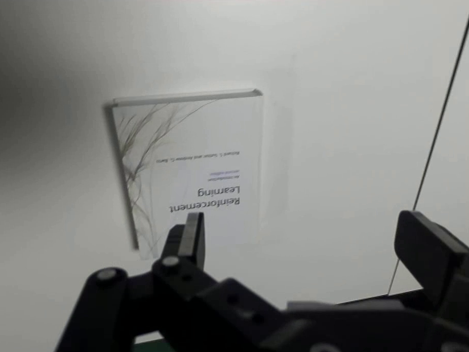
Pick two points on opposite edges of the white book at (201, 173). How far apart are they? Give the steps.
True span: about 17.9 cm
Opposite edges: (124, 179), (258, 169)
Span in the image = sqrt((258 - 124)^2 + (179 - 169)^2) = 134 px
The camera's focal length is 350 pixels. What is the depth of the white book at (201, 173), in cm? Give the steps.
Depth = focal length * true span / span in the image = 350 * 17.9 / 134 = 46.8 cm
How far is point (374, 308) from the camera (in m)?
0.089
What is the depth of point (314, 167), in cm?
55.2
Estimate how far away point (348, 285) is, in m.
0.717
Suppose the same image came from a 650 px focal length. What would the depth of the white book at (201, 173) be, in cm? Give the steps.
Depth = focal length * true span / span in the image = 650 * 17.9 / 134 = 86.8 cm
